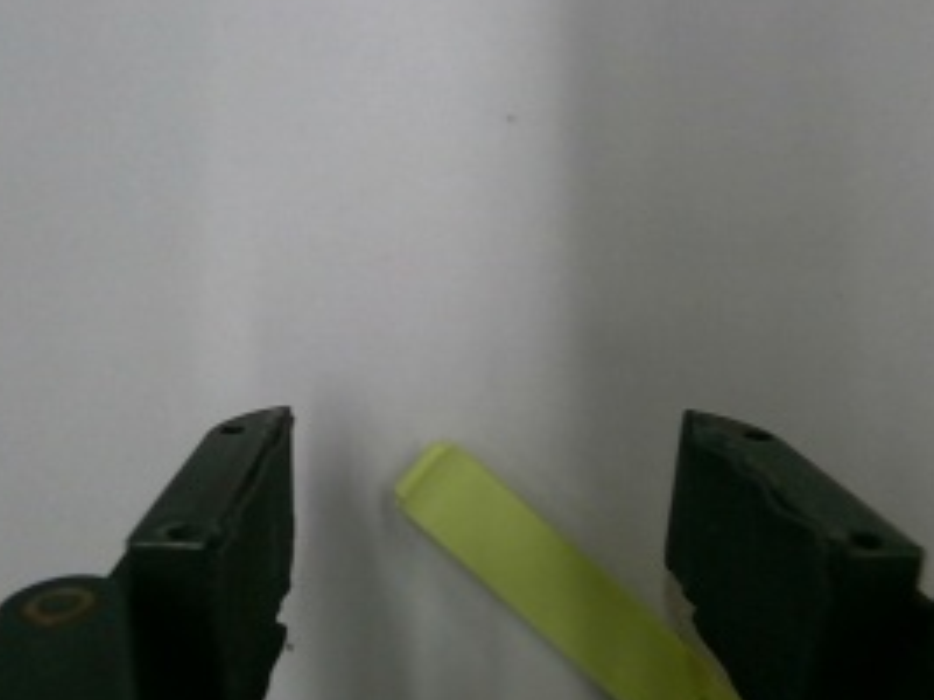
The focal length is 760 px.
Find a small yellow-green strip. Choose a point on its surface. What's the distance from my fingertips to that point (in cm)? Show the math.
Where the fingertips would meet: pixel (468, 450), depth ~ 11.2 cm
Small yellow-green strip: pixel (568, 603), depth ~ 11.5 cm
Forward = object depth - fingertip depth = 11.5 - 11.2 = 0.3 cm
Right of the fingertips ~ 1.5 cm
Down from the fingertips ~ 2.3 cm
Total distance = sqrt(forward**2 + right**2 + down**2) = sqrt(0.3**2 + 1.5**2 + 2.3**2) = 2.8 cm
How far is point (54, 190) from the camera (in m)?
0.122
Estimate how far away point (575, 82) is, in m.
0.131
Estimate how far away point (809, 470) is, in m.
0.080
